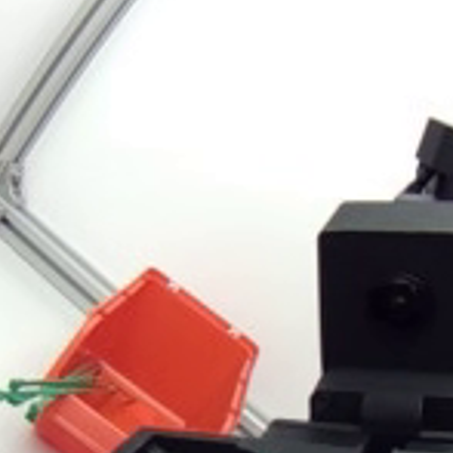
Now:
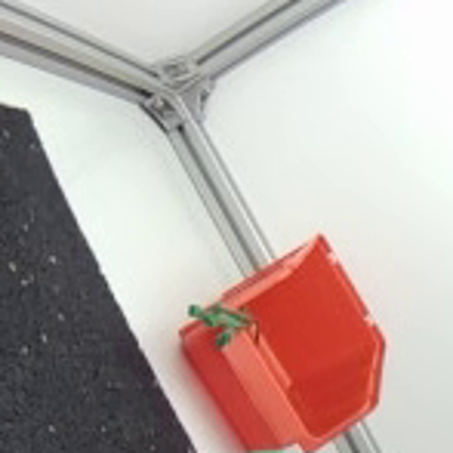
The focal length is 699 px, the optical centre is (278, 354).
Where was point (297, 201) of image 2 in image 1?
[137, 246]
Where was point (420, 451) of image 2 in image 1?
hidden
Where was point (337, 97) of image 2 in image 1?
[135, 129]
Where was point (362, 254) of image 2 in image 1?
[218, 275]
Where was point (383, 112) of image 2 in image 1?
[182, 125]
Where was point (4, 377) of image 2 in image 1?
out of view
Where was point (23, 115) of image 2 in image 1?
out of view
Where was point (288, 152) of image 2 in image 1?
[110, 202]
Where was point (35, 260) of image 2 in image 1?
out of view
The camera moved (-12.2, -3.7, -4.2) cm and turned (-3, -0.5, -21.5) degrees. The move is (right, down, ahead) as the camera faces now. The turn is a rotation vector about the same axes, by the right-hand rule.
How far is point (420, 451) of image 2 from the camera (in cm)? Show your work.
In image 1: hidden, so can't triangulate
Depth by eye ≈ 87.7 cm
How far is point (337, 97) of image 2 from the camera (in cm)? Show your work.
In image 1: (135, 129)
Lens distortion: too large to triangulate
Depth by eye ≈ 83.9 cm
